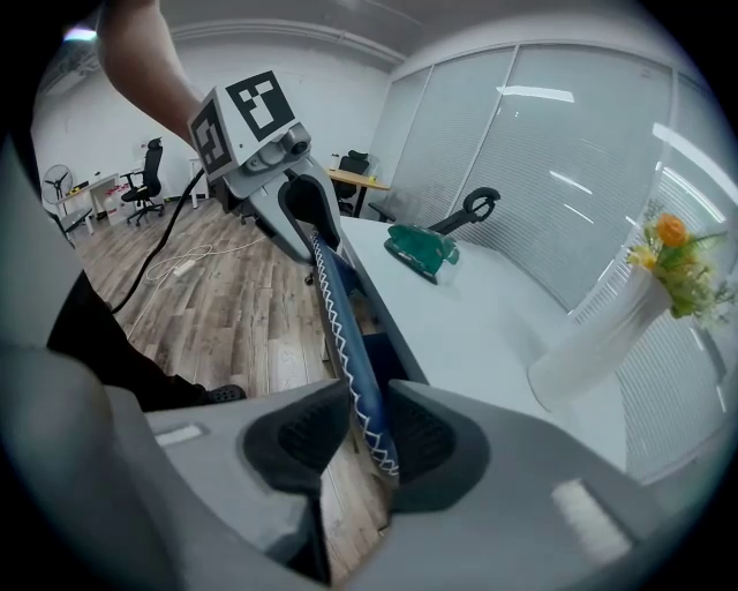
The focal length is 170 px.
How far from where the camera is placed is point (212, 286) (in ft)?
3.30

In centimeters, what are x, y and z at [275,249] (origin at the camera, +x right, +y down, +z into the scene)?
(-95.6, -45.1, 154.3)

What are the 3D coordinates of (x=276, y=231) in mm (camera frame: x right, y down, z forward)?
(-96, -64, 154)

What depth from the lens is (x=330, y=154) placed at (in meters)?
2.38

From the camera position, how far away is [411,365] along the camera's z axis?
7.79 inches

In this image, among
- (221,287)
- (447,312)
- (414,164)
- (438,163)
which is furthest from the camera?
(414,164)

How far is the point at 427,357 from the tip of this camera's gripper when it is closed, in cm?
12.1

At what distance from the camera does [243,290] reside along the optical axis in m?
1.09

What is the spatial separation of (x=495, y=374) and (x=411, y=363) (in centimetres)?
13.1

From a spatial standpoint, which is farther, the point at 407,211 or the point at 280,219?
the point at 407,211

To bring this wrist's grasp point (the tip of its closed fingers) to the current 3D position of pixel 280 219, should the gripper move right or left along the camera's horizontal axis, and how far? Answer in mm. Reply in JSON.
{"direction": "left", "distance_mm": 83}

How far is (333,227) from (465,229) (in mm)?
1286

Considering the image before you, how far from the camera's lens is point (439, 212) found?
4.496 ft

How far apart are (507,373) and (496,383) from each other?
42mm

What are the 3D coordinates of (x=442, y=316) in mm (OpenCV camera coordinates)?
(114, 34, 269)

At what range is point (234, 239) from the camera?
1476mm

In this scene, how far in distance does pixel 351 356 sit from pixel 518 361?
0.30 meters

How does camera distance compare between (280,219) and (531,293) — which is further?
(531,293)

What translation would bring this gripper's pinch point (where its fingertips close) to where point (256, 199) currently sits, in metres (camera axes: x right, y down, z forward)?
(-0.101, -0.143, 0.025)

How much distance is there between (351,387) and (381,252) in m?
0.32

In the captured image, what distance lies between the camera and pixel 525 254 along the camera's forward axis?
31.70 inches

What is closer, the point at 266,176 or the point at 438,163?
the point at 266,176

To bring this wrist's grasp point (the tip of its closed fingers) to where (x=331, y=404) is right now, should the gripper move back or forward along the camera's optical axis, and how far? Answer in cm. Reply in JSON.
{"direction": "back", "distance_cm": 2.0}

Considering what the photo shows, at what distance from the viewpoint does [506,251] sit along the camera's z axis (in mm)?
906

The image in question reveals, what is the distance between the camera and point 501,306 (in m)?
0.37

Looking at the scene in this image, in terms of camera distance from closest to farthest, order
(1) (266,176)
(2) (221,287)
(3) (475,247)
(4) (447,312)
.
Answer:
(1) (266,176) < (4) (447,312) < (3) (475,247) < (2) (221,287)

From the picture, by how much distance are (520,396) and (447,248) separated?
268mm
